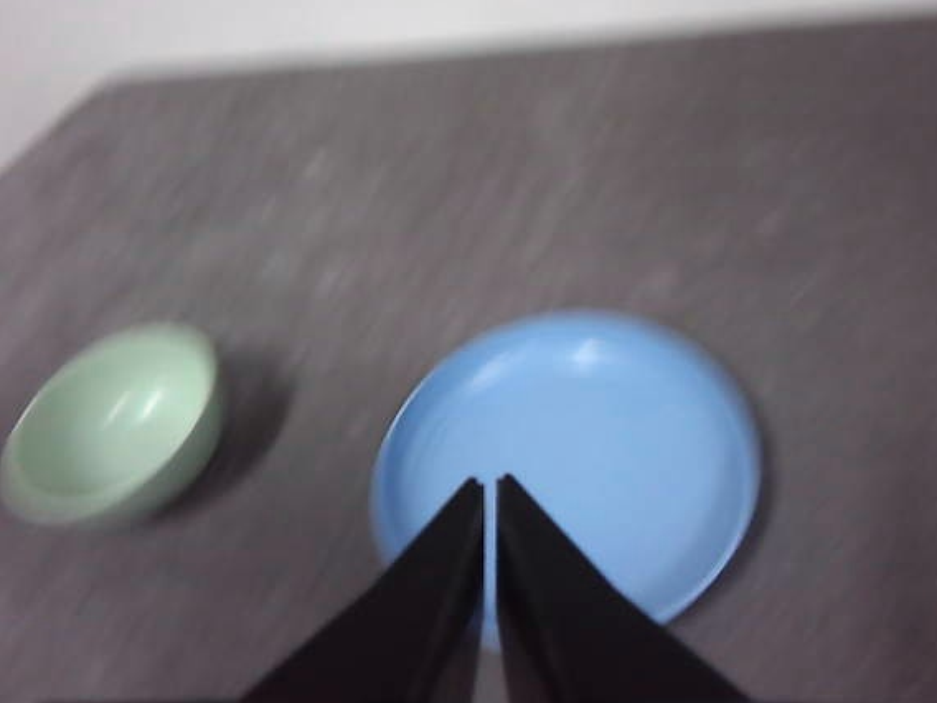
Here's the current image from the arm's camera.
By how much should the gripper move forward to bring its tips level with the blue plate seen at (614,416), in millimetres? 274 mm.
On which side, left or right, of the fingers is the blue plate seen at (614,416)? Right.
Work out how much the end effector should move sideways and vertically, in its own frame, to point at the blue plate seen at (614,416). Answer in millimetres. 73 mm to the right, 132 mm down.
